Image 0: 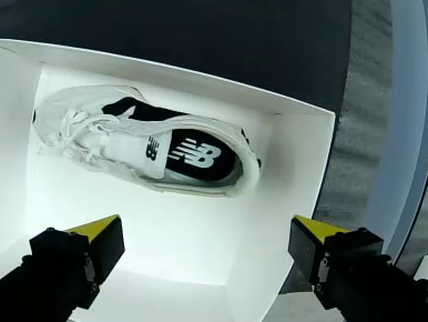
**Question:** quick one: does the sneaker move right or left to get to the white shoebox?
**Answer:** Right

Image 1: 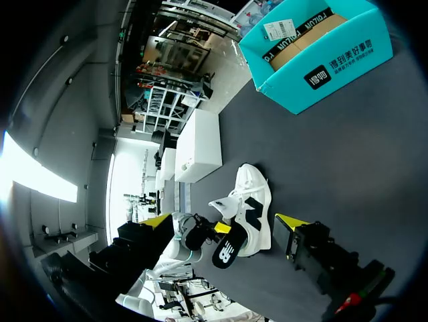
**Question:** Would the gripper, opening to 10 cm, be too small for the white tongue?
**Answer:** No

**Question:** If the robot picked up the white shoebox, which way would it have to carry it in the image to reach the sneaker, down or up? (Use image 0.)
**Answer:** Up

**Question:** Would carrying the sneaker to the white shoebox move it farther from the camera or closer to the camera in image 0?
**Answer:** Farther

